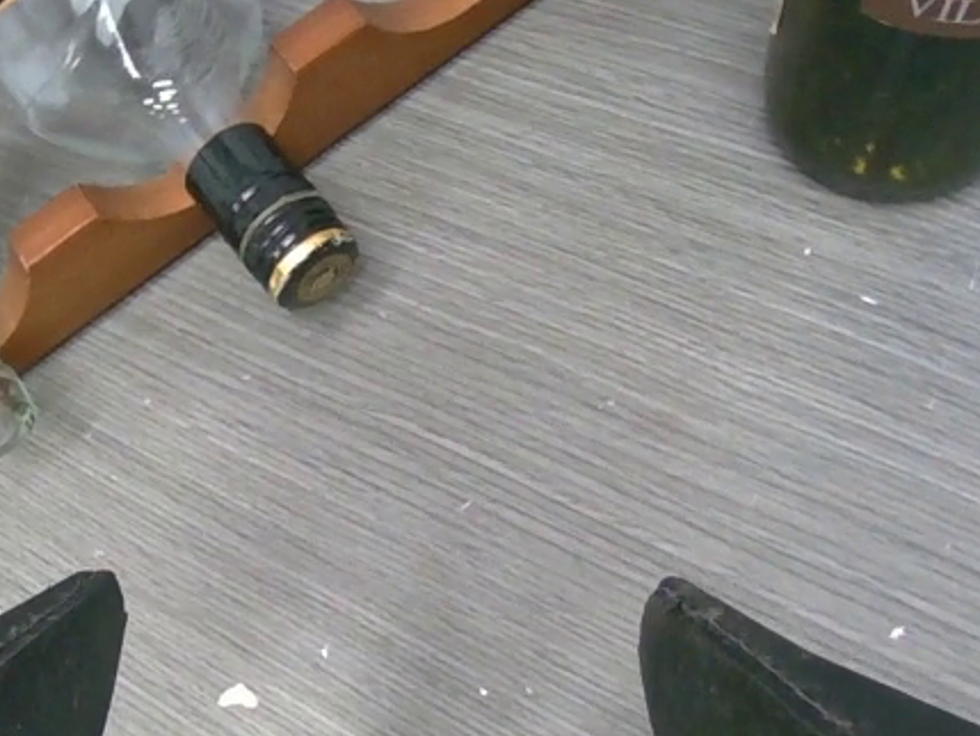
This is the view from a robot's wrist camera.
Q1. Based on the image, should the gripper go left or right to retreat from the dark bottle @ (940,8)?
A1. left

Q2. Would 2.6 in of travel straight ahead put the fingertips further forward than the dark bottle @ (940,8)? True or false?
A2. False

